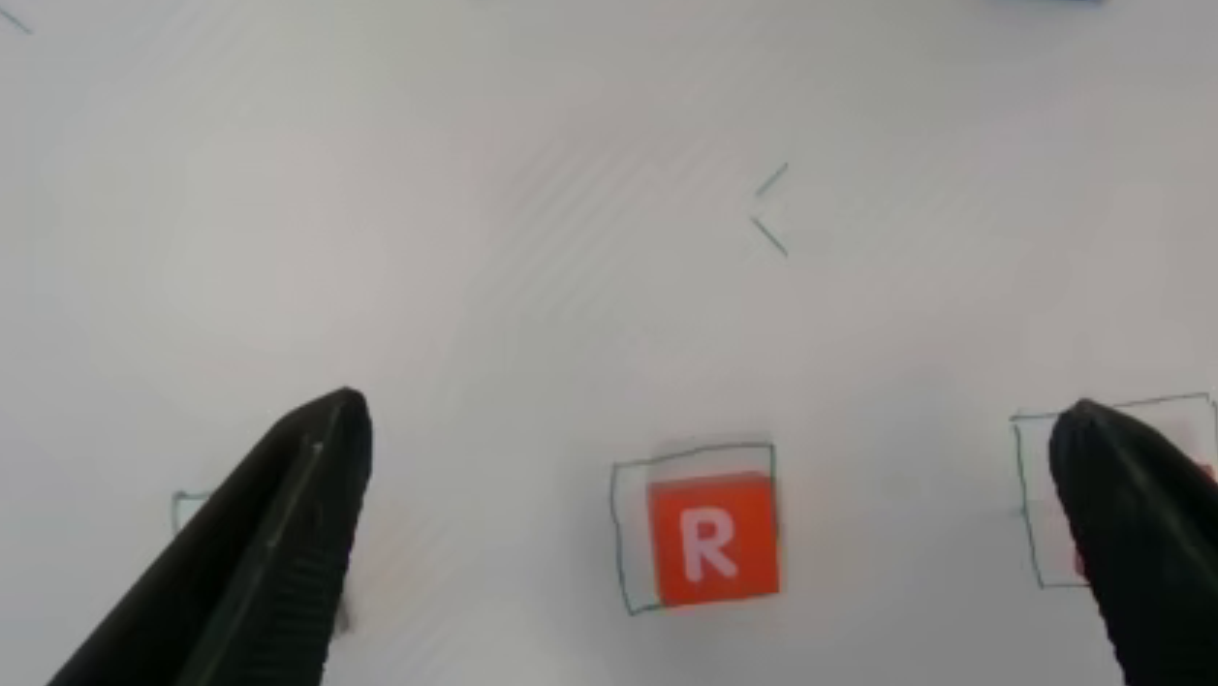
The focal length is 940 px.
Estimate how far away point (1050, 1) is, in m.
0.236
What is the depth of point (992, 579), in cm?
25.2
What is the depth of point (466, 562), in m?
0.240
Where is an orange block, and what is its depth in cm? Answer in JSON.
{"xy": [716, 510], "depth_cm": 22.9}
